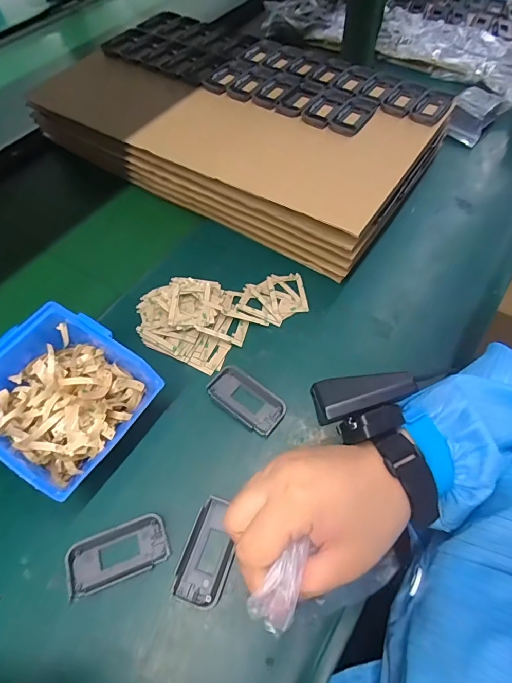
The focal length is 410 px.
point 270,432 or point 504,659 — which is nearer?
point 504,659

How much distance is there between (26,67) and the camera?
0.884 m

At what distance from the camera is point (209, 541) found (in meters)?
0.337

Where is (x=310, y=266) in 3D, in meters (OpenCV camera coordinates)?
(0.065, -0.089, 0.477)

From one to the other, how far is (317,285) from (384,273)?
0.080 m

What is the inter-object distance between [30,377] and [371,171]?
1.475 ft

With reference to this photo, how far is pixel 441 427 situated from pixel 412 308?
200 mm

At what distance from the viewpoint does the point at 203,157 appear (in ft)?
1.896

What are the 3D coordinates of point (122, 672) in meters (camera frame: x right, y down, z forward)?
(-0.094, 0.235, 0.299)

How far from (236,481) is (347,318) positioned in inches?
8.00

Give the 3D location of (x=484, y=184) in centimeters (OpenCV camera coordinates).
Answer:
(31.6, -21.7, 54.7)

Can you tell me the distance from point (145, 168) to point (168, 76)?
0.161m

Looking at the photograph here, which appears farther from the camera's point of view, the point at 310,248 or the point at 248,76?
the point at 248,76

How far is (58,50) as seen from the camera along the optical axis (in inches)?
34.79

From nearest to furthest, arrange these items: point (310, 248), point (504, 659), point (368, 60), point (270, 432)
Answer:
1. point (504, 659)
2. point (270, 432)
3. point (310, 248)
4. point (368, 60)

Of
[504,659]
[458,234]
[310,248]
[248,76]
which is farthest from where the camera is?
[248,76]

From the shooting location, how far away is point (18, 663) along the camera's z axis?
298 mm

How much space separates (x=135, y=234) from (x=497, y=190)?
49.5 centimetres

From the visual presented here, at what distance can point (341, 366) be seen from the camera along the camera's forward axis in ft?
1.360

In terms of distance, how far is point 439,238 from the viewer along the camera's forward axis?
0.500 meters

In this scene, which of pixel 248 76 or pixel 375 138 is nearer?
pixel 375 138

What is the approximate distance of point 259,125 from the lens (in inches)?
21.20

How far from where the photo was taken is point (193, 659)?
0.990ft
